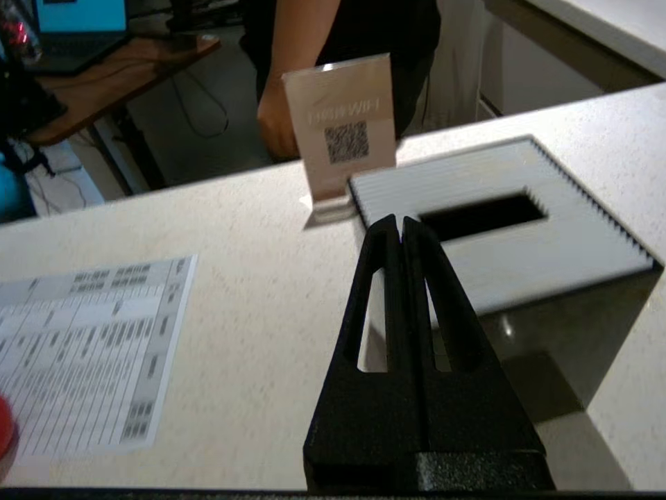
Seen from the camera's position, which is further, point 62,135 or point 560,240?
point 62,135

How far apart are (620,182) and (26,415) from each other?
59.7 cm

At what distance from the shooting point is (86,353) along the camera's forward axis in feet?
1.364

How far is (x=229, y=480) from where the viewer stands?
316 millimetres

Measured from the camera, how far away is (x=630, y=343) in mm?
338

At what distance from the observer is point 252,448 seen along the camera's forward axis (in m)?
0.330

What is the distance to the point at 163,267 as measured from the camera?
1.606 ft

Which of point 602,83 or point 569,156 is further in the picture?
point 602,83

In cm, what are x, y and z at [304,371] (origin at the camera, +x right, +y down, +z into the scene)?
(-2.3, 10.0, 37.2)

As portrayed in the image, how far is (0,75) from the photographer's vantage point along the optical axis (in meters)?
0.926

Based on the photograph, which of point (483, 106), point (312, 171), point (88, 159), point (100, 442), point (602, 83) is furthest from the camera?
point (88, 159)

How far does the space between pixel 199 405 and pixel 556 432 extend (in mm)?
267

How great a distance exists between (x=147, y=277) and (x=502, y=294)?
38.4 centimetres

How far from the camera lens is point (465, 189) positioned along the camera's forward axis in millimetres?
273

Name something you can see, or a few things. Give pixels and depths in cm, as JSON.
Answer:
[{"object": "sign stand", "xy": [340, 125], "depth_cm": 46.2}, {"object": "printed sheet", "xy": [48, 347], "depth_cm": 42.6}]

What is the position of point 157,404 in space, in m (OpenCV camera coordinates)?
(-0.140, 0.123, 0.368)

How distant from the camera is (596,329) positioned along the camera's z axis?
235mm

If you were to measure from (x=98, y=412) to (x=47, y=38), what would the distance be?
1337mm
